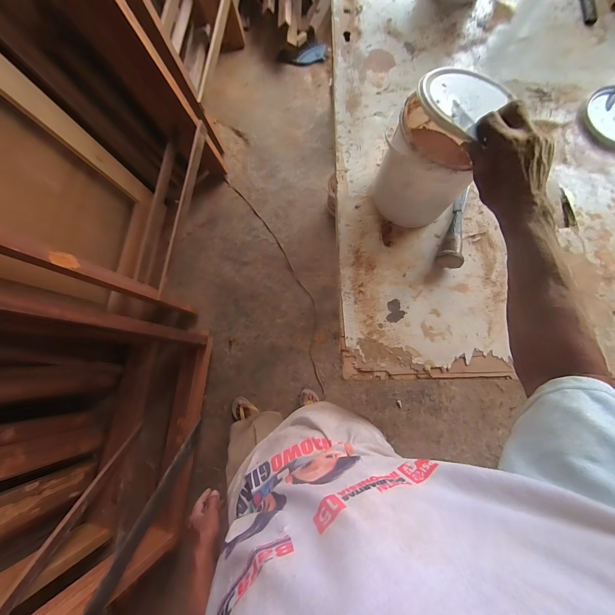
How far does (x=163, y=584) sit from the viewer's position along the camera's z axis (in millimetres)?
1135

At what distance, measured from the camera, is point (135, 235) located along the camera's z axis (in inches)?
48.39

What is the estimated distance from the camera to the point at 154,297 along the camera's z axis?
1.054 m

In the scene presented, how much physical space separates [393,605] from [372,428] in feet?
1.313

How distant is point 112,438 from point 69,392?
11.22 inches

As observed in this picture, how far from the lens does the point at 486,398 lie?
1.274m

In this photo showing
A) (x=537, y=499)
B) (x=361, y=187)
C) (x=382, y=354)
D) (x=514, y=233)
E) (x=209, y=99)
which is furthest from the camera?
(x=209, y=99)

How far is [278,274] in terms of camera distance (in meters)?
1.437

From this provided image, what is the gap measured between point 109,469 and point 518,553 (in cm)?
146.3

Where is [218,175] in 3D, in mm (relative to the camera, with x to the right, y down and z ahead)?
(-530, -788, 1567)

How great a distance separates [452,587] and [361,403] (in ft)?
3.931

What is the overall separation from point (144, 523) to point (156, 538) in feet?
0.356

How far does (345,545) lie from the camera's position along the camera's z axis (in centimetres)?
20.6

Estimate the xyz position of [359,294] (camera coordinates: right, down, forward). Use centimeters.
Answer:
(11.2, -2.8, 56.2)

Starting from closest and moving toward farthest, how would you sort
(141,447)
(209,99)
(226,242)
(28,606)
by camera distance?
(28,606), (141,447), (226,242), (209,99)

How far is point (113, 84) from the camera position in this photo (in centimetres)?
103.7

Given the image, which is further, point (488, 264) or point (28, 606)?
point (28, 606)

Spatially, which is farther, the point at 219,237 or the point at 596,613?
the point at 219,237

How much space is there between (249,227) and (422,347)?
4.136 ft

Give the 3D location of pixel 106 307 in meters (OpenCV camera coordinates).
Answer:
(-0.906, -0.001, 1.185)

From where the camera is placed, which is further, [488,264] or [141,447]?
[141,447]

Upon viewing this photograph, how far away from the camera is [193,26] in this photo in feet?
5.245

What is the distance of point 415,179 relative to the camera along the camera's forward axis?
1.539 feet
